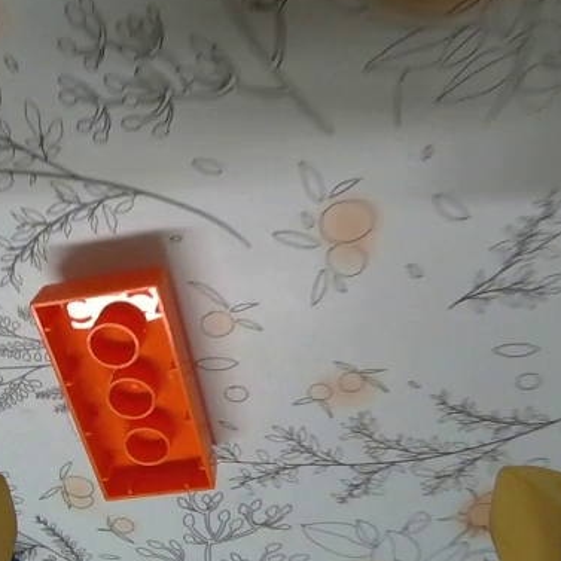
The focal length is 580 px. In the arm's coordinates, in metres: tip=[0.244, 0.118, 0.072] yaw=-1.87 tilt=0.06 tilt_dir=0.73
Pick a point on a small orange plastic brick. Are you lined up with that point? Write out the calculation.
Small orange plastic brick: at (113, 334)
Where the gripper would land: (260, 317)
Gap right in the image ≈ -0.036 m
Gap up in the image ≈ -0.001 m
Image right, in the arm's axes = (cos(yaw), sin(yaw)) = (cos(-1.87), sin(-1.87)) = (-0.295, -0.956)
Image up, in the arm's axes = (-sin(yaw), cos(yaw)) = (0.956, -0.295)
Move = gap right · image right + gap up · image up = -0.036 · (-0.295, -0.956) + (-0.001) · (0.956, -0.295) = (0.010, 0.035) m
Target = tip + move = (0.244, 0.118) + (0.010, 0.035) = (0.254, 0.153) m
Length of the move = √(0.010² + 0.035²) = 0.036 m
Lined up (within 0.02 m)? 0.036 ≥ 0.02, so no
